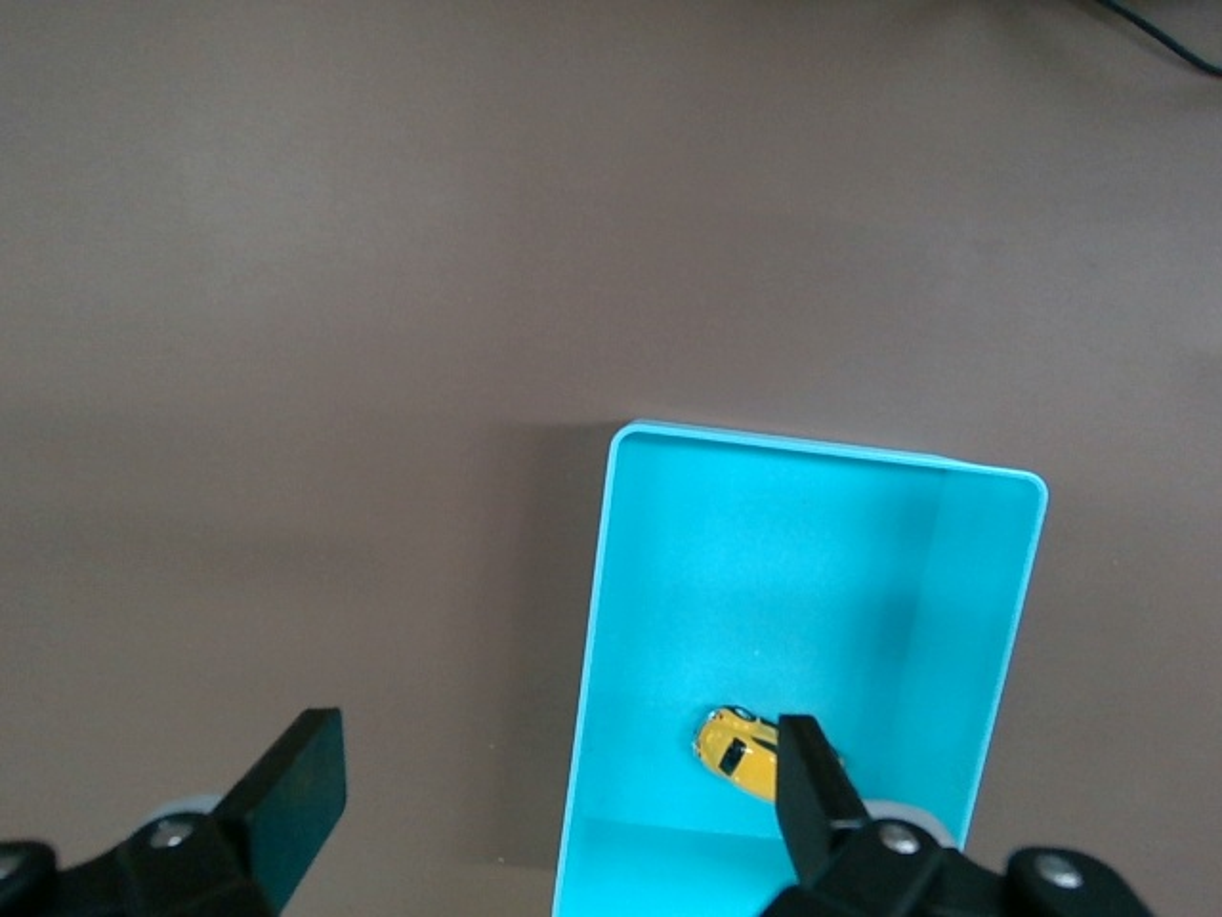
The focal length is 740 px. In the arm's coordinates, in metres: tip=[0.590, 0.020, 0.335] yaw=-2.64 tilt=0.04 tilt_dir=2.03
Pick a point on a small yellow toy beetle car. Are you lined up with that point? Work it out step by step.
Small yellow toy beetle car: at (736, 744)
Going straight down, the gripper lands at: (595, 472)
Gap right in the image: about 0.093 m
Gap up in the image: about -0.184 m
Image right, in the arm's axes = (cos(yaw), sin(yaw)) = (cos(-2.64), sin(-2.64)) = (-0.877, -0.481)
Image up, in the arm's axes = (-sin(yaw), cos(yaw)) = (0.481, -0.877)
Move = gap right * image right + gap up * image up = 0.093 * (-0.877, -0.481) + (-0.184) * (0.481, -0.877) = (-0.170, 0.117) m
New position = tip + move = (0.590, 0.020) + (-0.170, 0.117) = (0.420, 0.137) m
Length of the move = sqrt((-0.170)^2 + 0.117^2) = 0.206 m
Lined up (within 0.02 m)? 0.206 >= 0.02, so no
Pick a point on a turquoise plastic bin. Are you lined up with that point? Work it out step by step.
Turquoise plastic bin: at (842, 583)
Going straight down, the gripper lands at: (595, 472)
Gap right in the image: about 0.171 m
Gap up in the image: about -0.082 m
Image right, in the arm's axes = (cos(yaw), sin(yaw)) = (cos(-2.64), sin(-2.64)) = (-0.877, -0.481)
Image up, in the arm's axes = (-sin(yaw), cos(yaw)) = (0.481, -0.877)
Move = gap right * image right + gap up * image up = 0.171 * (-0.877, -0.481) + (-0.082) * (0.481, -0.877) = (-0.189, -0.010) m
New position = tip + move = (0.590, 0.020) + (-0.189, -0.010) = (0.401, 0.010) m
Length of the move = sqrt((-0.189)^2 + (-0.010)^2) = 0.189 m
Lined up (within 0.02 m)? 0.189 >= 0.02, so no
